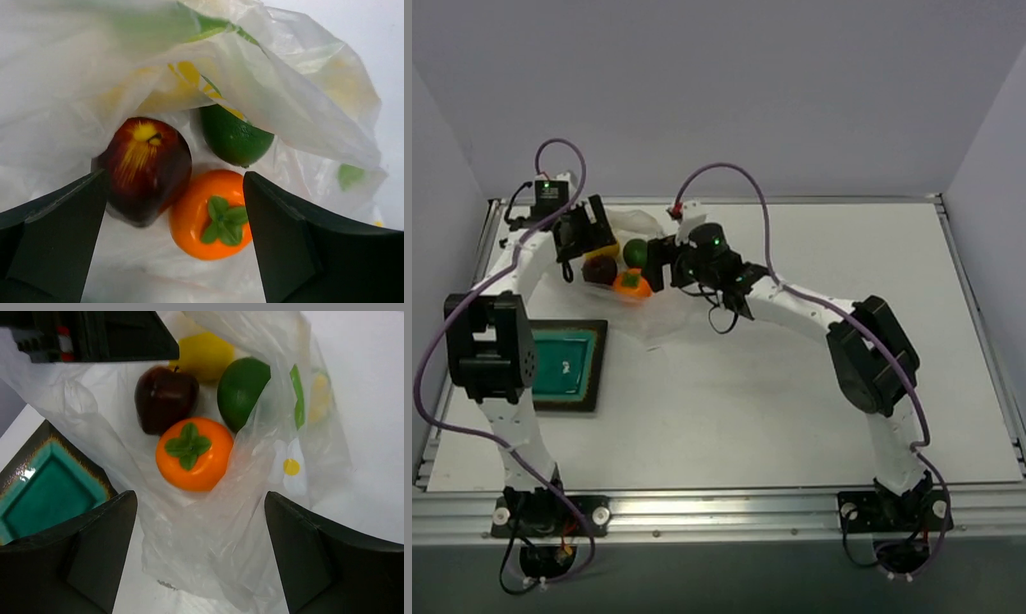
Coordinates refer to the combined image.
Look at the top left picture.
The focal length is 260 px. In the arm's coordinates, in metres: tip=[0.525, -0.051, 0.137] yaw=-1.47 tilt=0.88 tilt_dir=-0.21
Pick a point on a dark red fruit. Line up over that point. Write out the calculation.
Dark red fruit: at (147, 168)
Where the gripper would land: (163, 168)
Gap right in the image: about -0.011 m
Gap up in the image: about 0.000 m
Image right, in the arm's axes = (cos(yaw), sin(yaw)) = (cos(-1.47), sin(-1.47)) = (0.101, -0.995)
Image up, in the arm's axes = (-sin(yaw), cos(yaw)) = (0.995, 0.101)
Move = gap right * image right + gap up * image up = -0.011 * (0.101, -0.995) + 0.000 * (0.995, 0.101) = (-0.001, 0.011) m
New position = tip + move = (0.525, -0.051) + (-0.001, 0.011) = (0.524, -0.040) m
Distance to move = sqrt((-0.001)^2 + 0.011^2) = 0.011 m
Lined up before the move (within 0.02 m)? 0.011 < 0.02, so yes
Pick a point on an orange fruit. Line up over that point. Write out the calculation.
Orange fruit: at (212, 215)
Where the gripper would land: (163, 168)
Gap right in the image: about 0.050 m
Gap up in the image: about -0.045 m
Image right, in the arm's axes = (cos(yaw), sin(yaw)) = (cos(-1.47), sin(-1.47)) = (0.101, -0.995)
Image up, in the arm's axes = (-sin(yaw), cos(yaw)) = (0.995, 0.101)
Move = gap right * image right + gap up * image up = 0.050 * (0.101, -0.995) + (-0.045) * (0.995, 0.101) = (-0.040, -0.054) m
New position = tip + move = (0.525, -0.051) + (-0.040, -0.054) = (0.485, -0.105) m
Distance to move = sqrt((-0.040)^2 + (-0.054)^2) = 0.067 m
Lined up before the move (within 0.02 m)? 0.067 >= 0.02, so no
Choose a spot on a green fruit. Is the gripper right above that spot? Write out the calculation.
Green fruit: at (235, 136)
Where the gripper would land: (163, 168)
Gap right in the image: about 0.066 m
Gap up in the image: about 0.020 m
Image right, in the arm's axes = (cos(yaw), sin(yaw)) = (cos(-1.47), sin(-1.47)) = (0.101, -0.995)
Image up, in the arm's axes = (-sin(yaw), cos(yaw)) = (0.995, 0.101)
Move = gap right * image right + gap up * image up = 0.066 * (0.101, -0.995) + 0.020 * (0.995, 0.101) = (0.027, -0.064) m
New position = tip + move = (0.525, -0.051) + (0.027, -0.064) = (0.552, -0.115) m
Distance to move = sqrt(0.027^2 + (-0.064)^2) = 0.069 m
Lined up (within 0.02 m)? 0.069 >= 0.02, so no
